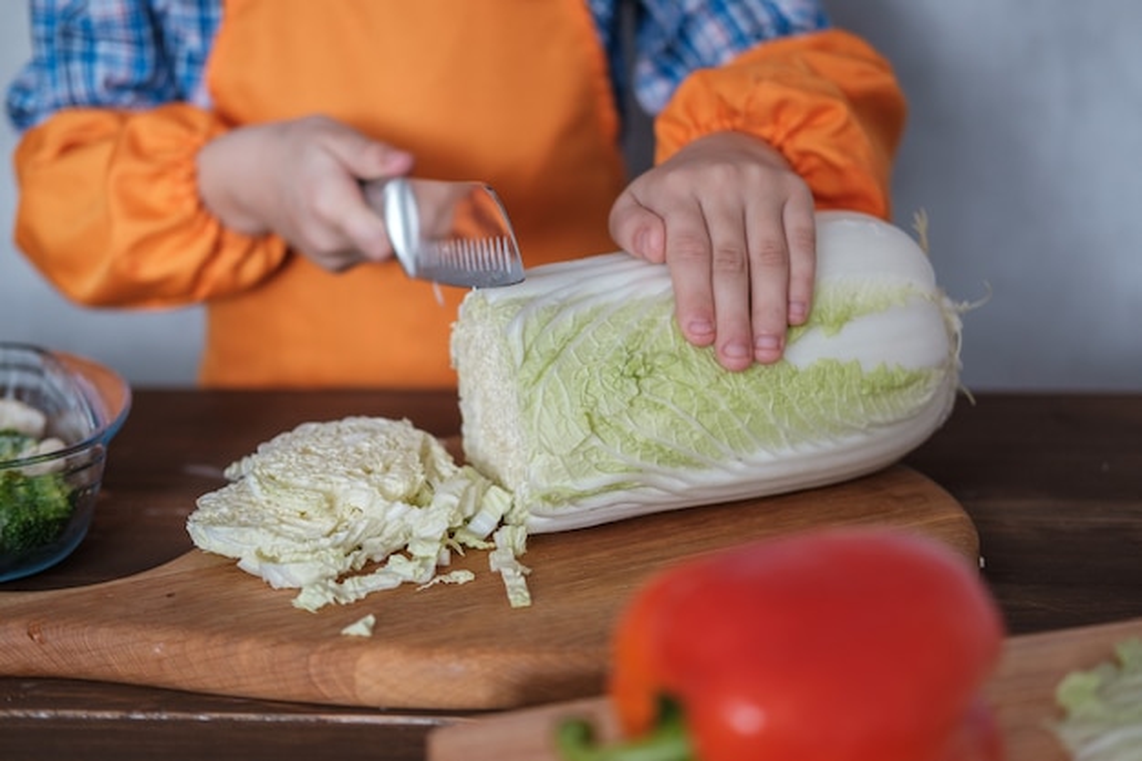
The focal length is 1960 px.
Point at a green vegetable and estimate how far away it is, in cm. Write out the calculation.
Position in the image: (675, 406)
Edges: (464, 413), (956, 351)
Span in the image = sqrt((956 - 464)^2 + (413 - 351)^2) = 496 px
Physical span: about 24.8 cm
Depth = focal length * physical span / span in the image = 1960 * 24.8 / 496 = 98.0 cm
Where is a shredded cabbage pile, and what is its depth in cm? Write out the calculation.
Position in the image: (358, 513)
Edges: (197, 506), (522, 521)
Span in the image = sqrt((522 - 197)^2 + (521 - 506)^2) = 325 px
Physical span: about 15.9 cm
Depth = focal length * physical span / span in the image = 1960 * 15.9 / 325 = 95.9 cm
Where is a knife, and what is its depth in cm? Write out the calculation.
Position in the image: (447, 230)
Edges: (362, 185), (522, 271)
Span in the image = sqrt((522 - 362)^2 + (271 - 185)^2) = 182 px
Physical span: about 8.9 cm
Depth = focal length * physical span / span in the image = 1960 * 8.9 / 182 = 95.8 cm
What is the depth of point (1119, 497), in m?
1.039
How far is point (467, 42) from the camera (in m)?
1.185
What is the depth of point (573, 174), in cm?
124.0
